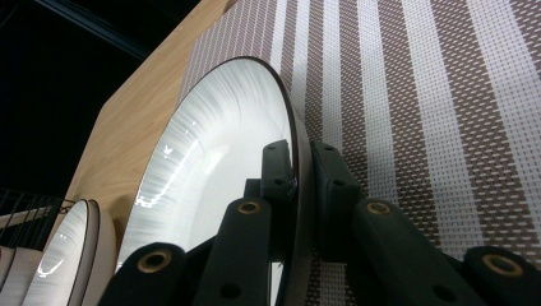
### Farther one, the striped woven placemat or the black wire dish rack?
the black wire dish rack

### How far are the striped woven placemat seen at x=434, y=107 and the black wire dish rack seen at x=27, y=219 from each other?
59.9 cm

